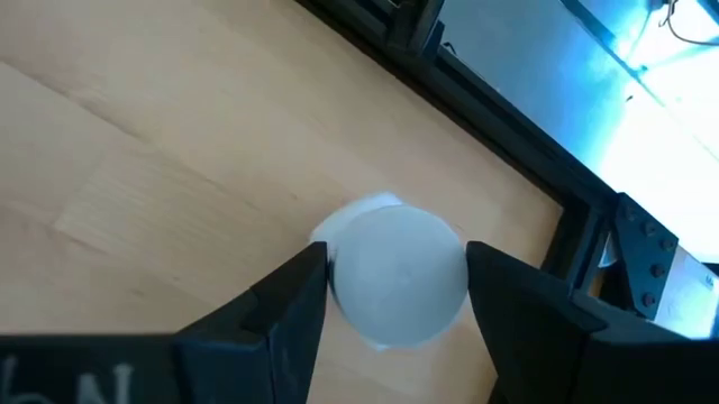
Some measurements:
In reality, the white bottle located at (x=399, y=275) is 37 millimeters wide.
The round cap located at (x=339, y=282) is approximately 37 millimeters in width.
